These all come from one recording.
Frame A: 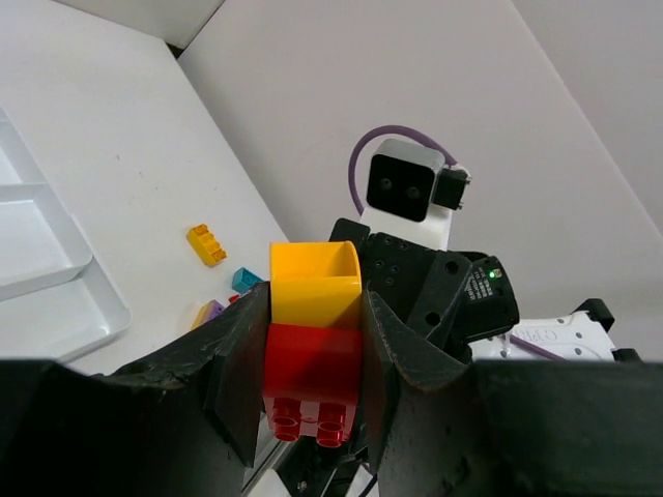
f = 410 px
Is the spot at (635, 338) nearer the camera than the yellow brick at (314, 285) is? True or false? False.
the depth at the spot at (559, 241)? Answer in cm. About 68.6 cm.
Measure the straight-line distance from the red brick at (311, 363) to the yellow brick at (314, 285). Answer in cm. About 2.6 cm.
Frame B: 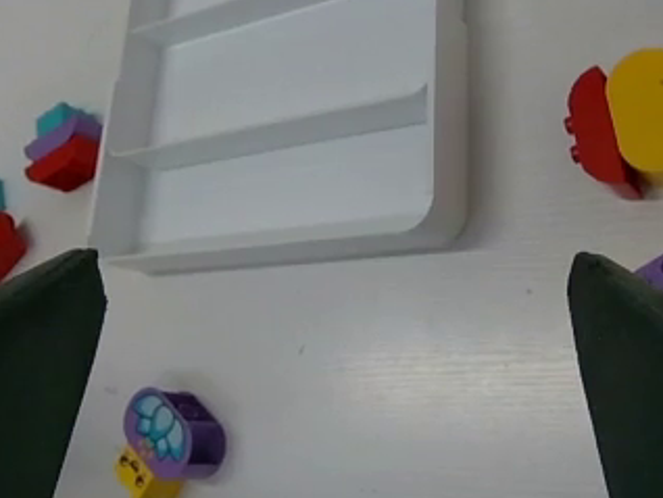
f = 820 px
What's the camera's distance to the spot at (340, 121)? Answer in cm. About 48.8 cm.
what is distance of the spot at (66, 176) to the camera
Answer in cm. About 63.6 cm.
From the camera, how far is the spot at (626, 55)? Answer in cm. About 41.6 cm.
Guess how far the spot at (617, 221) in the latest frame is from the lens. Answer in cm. About 40.2 cm.
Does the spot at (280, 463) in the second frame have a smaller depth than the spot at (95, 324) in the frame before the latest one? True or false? False.
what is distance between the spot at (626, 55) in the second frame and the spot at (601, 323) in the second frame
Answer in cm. About 32.6 cm.
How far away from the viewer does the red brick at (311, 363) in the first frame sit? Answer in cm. About 13.4 cm.
